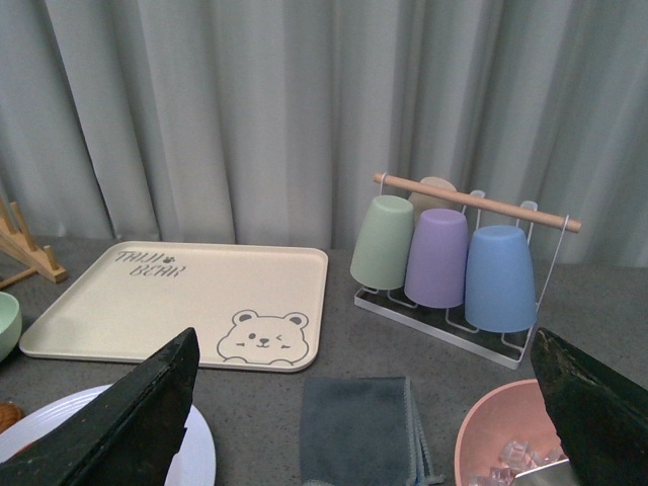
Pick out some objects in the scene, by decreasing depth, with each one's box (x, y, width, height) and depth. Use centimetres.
- wooden dish rack: [0, 197, 68, 93]; 65.5 cm
- beige bear tray: [20, 242, 308, 131]; 57.7 cm
- green cup: [350, 194, 64, 96]; 51.3 cm
- green cup: [0, 292, 22, 69]; 50.5 cm
- cup drying rack: [354, 173, 227, 197]; 49.9 cm
- purple cup: [404, 209, 65, 100]; 47.7 cm
- blue cup: [465, 226, 72, 107]; 44.1 cm
- dark gray cloth: [300, 378, 143, 108]; 39.9 cm
- clear ice cube: [500, 440, 31, 32]; 35.0 cm
- white plate: [0, 386, 216, 100]; 34.8 cm

